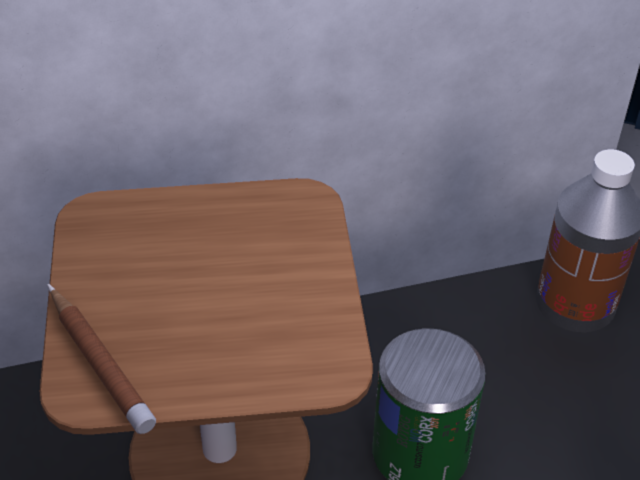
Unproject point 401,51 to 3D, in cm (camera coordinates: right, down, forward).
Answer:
(9.0, -20.8, 117.5)

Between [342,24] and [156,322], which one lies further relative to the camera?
[342,24]

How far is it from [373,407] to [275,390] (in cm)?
23.8

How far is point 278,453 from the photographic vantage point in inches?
31.81

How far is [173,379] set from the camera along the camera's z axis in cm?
63.0

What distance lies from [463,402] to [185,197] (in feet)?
0.78

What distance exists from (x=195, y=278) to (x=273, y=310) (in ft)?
0.19

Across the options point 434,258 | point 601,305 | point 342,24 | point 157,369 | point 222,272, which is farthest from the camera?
point 434,258

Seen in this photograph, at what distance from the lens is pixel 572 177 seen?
55.09 inches

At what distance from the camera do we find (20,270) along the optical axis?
1248mm

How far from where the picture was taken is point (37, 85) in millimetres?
1078

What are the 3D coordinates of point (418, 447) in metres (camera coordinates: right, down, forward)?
(0.069, 0.146, 0.748)

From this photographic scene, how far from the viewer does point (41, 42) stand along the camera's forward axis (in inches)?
41.13

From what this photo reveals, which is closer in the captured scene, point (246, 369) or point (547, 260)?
point (246, 369)

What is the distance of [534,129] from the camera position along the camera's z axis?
1317mm

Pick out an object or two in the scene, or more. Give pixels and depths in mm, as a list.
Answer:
- marker (104,365): 621 mm
- can (427,406): 717 mm

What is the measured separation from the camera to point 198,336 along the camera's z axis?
0.65m

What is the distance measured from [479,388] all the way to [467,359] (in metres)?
0.02
